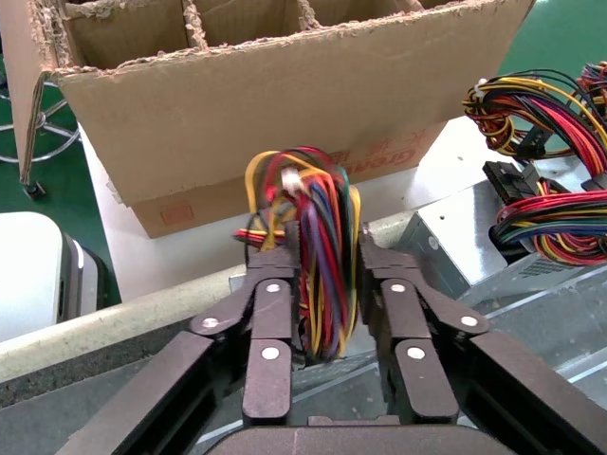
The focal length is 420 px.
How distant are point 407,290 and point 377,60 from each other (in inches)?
10.88

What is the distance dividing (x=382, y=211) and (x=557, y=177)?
0.886 feet

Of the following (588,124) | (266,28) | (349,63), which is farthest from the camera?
(266,28)

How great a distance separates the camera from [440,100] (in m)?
0.412

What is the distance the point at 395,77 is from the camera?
36.2cm

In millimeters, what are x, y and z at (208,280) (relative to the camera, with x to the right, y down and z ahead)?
(-77, 43, 334)

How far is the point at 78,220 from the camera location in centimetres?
127.6

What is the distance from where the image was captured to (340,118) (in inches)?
14.99

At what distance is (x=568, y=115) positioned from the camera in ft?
0.934

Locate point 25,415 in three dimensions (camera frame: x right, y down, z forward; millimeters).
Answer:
(-226, 153, 329)

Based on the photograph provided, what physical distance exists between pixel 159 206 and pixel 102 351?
0.567 feet

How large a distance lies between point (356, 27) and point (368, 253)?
23.3cm

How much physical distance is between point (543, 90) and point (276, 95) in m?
0.195

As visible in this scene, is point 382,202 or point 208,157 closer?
point 208,157

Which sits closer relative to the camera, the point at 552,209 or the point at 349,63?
the point at 552,209

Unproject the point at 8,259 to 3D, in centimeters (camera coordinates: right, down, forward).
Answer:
(-65.8, 7.1, 90.7)

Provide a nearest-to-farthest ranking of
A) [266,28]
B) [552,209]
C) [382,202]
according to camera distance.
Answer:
[552,209]
[266,28]
[382,202]

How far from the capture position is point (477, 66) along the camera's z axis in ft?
1.276

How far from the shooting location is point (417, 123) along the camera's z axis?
431mm

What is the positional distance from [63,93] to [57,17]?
0.220ft

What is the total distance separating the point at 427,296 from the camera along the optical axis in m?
0.107

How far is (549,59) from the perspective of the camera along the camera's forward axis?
165.8cm

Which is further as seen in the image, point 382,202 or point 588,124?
point 382,202
